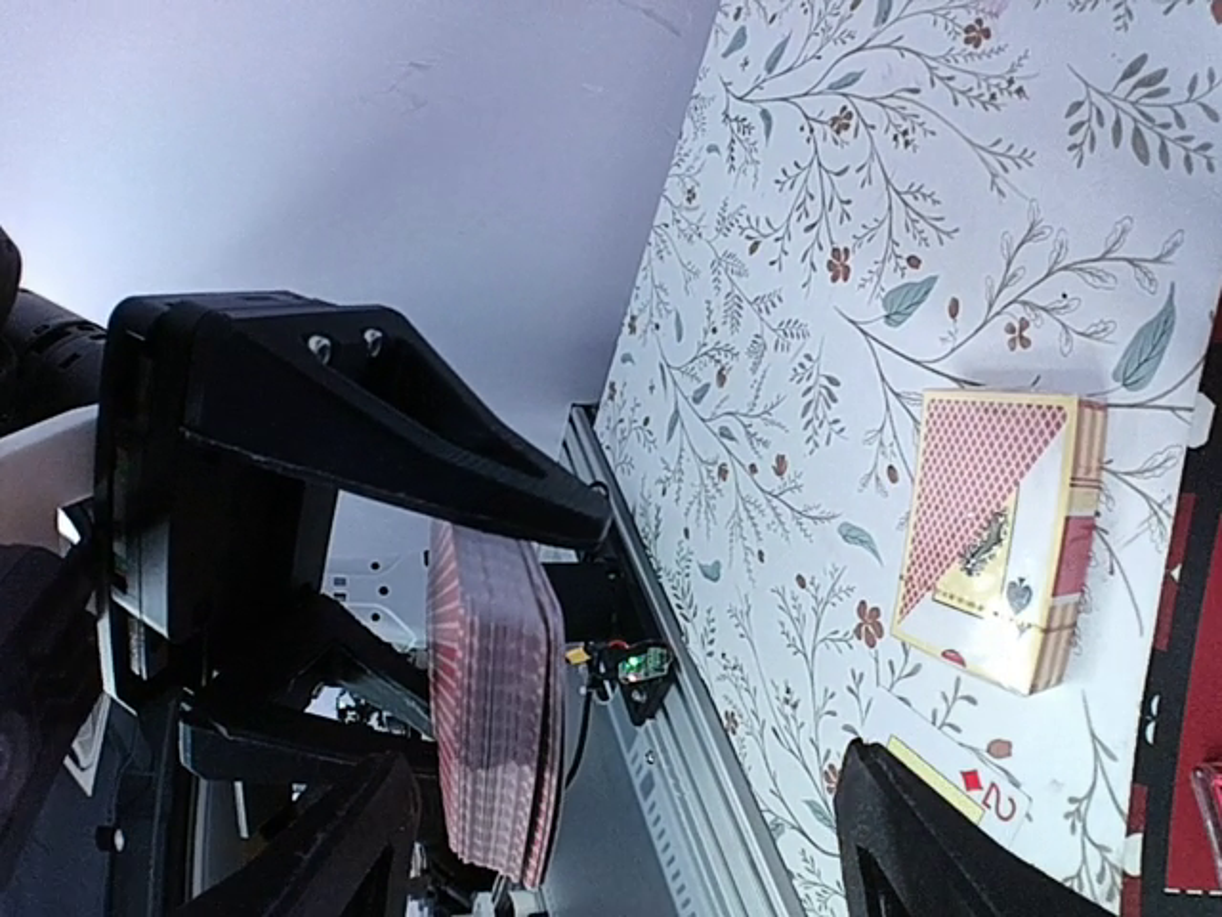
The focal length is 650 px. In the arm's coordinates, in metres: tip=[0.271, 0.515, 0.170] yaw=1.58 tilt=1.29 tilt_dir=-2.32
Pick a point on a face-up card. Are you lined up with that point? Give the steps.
Face-up card: at (961, 772)
Going straight down, the gripper lands at: (1111, 672)
Offset right in the picture ≈ -0.064 m
Offset up in the picture ≈ -0.035 m
Picture right, in the arm's axes = (cos(yaw), sin(yaw)) = (cos(1.58), sin(1.58)) = (-0.009, 1.000)
Picture up, in the arm's axes = (-sin(yaw), cos(yaw)) = (-1.000, -0.009)
Move = offset right × picture right + offset up × picture up = -0.064 × (-0.009, 1.000) + (-0.035) × (-1.000, -0.009) = (0.036, -0.064) m
New position = tip + move = (0.271, 0.515) + (0.036, -0.064) = (0.307, 0.451) m
Length of the move = √(0.036² + (-0.064)²) = 0.073 m
Lined up (within 0.02 m)? 0.073 ≥ 0.02, so no
